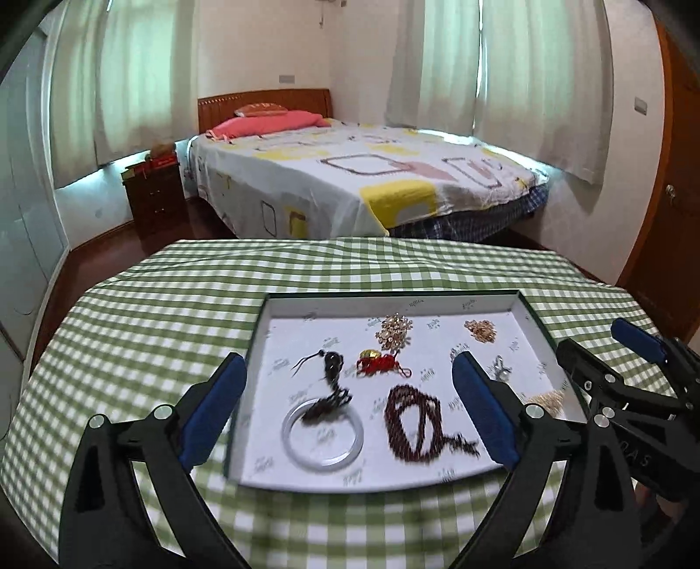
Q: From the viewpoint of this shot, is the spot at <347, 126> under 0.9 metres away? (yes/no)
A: no
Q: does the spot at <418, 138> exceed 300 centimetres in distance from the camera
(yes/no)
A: no
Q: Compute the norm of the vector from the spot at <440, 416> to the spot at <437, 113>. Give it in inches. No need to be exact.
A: 75 inches
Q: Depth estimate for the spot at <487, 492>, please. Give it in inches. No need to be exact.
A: 6 inches
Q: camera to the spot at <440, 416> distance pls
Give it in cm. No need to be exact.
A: 22 centimetres
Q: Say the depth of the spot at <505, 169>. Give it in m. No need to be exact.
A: 1.08 metres
